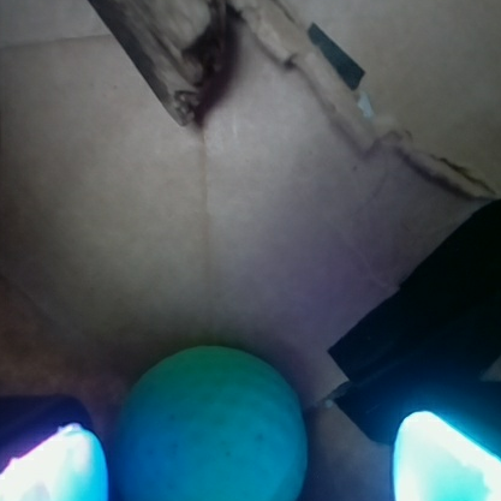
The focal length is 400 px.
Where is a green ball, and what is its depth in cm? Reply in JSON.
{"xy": [210, 454], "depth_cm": 6.9}
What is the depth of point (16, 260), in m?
0.10
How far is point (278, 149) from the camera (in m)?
0.08
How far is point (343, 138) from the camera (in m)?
0.08
